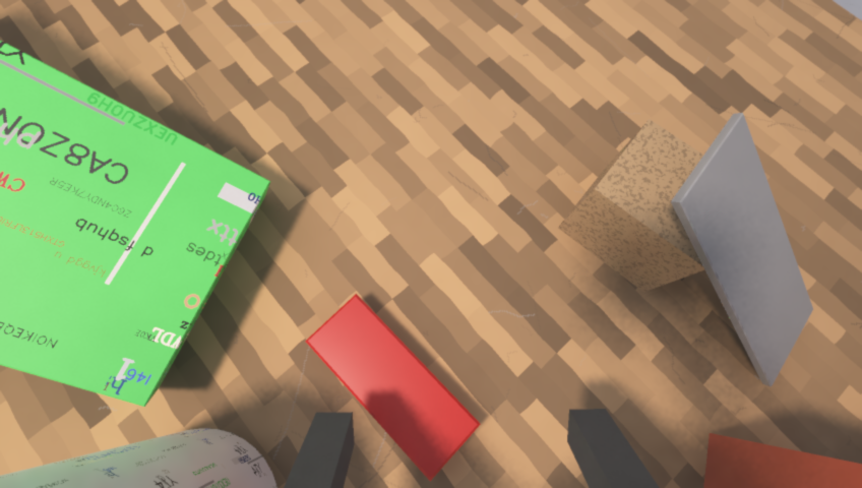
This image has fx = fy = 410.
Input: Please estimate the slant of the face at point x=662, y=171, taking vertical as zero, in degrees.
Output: 90
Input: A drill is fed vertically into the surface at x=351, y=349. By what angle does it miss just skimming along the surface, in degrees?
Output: 90
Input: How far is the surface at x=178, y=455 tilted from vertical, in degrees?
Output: 0
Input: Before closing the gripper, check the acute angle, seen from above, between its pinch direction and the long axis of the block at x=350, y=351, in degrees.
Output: 46
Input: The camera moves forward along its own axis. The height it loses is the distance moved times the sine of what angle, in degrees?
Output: 73
